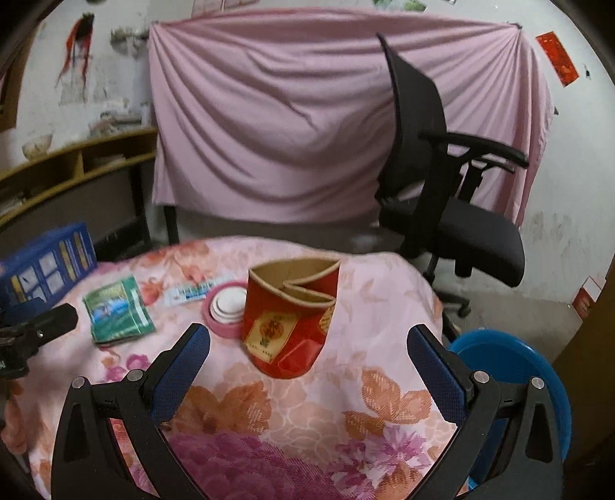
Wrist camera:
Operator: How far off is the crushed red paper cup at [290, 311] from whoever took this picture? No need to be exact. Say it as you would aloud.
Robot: Fifteen centimetres.
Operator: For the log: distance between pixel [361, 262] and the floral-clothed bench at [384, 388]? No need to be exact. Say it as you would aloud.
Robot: Fifteen centimetres.
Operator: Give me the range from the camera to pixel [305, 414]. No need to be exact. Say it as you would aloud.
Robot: Thirteen centimetres.
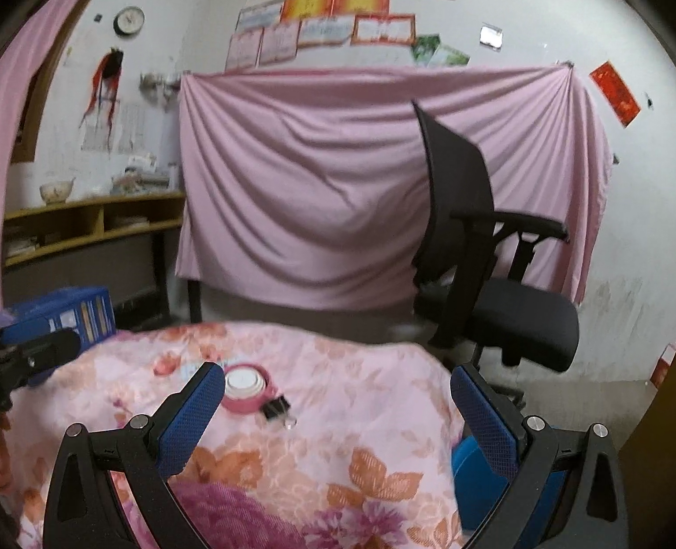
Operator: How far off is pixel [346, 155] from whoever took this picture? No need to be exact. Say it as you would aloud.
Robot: Ninety-four centimetres.
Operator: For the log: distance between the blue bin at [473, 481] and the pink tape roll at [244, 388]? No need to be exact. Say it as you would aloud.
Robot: Thirty-one centimetres.
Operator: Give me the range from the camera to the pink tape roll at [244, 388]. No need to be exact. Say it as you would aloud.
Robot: Twenty-two centimetres.
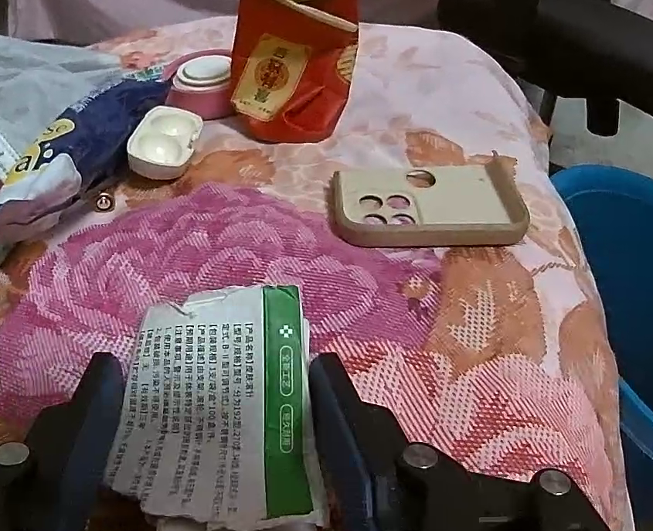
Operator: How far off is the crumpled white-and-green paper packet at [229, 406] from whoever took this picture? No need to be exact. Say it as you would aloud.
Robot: Ten centimetres.
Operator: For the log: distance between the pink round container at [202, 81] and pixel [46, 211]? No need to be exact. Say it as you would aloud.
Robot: Fourteen centimetres.
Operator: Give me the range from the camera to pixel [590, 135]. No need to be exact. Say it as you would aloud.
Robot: One hundred ten centimetres.
